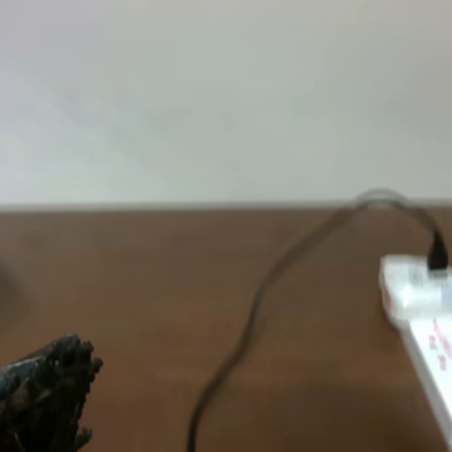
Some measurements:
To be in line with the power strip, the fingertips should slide 13.2cm to the right.
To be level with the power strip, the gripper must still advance 18.2cm.
